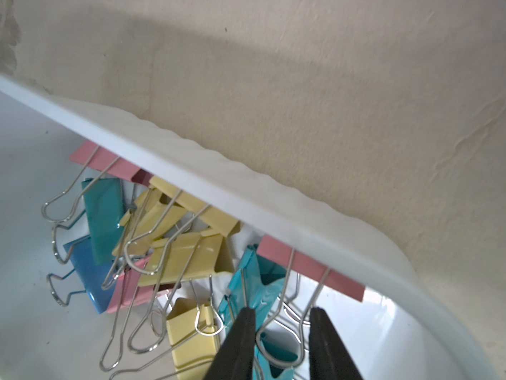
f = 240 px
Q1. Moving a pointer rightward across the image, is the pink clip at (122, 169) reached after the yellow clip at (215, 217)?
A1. no

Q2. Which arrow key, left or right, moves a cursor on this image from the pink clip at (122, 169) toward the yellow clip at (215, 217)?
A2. right

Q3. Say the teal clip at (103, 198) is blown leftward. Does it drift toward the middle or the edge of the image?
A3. the edge

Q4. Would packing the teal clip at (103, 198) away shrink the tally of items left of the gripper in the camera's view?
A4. yes

